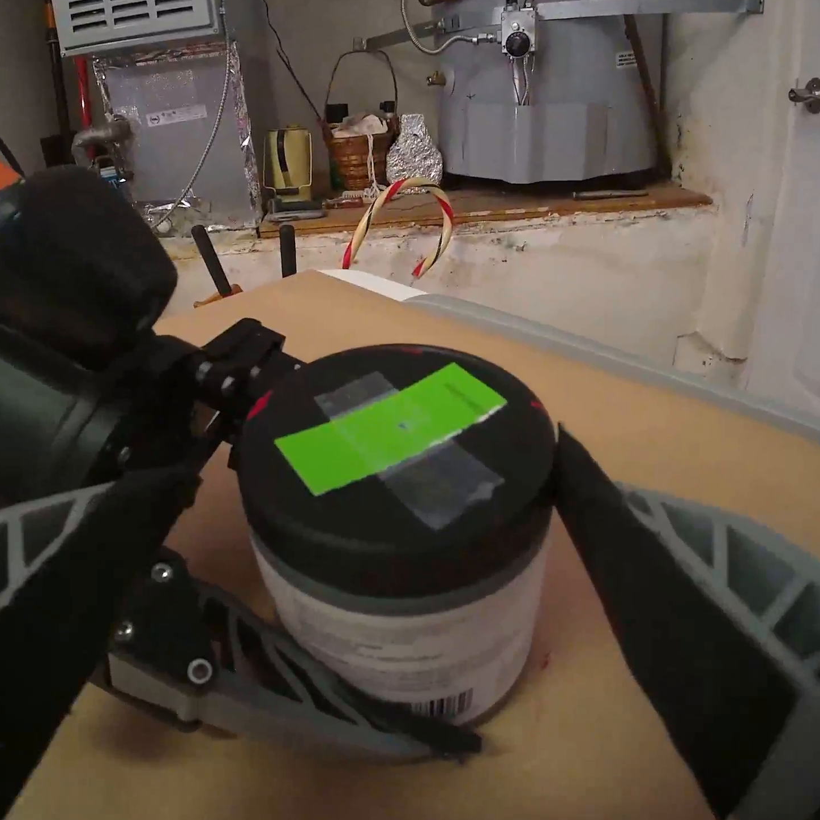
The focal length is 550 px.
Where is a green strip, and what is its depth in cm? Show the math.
Position in the image: (335, 453)
Endpoints: (294, 470), (488, 386)
Span in pixels = √((488 - 294)² + (470 - 386)²) = 211 px
Real span ≈ 4.8 cm
Distance = focal length · real span / span in pixels = 550 · 4.8 / 211 = 12.5 cm
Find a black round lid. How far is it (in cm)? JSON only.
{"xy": [440, 520], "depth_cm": 10.1}
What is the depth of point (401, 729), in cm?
11.9
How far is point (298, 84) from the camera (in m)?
1.708
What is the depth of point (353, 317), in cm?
37.1
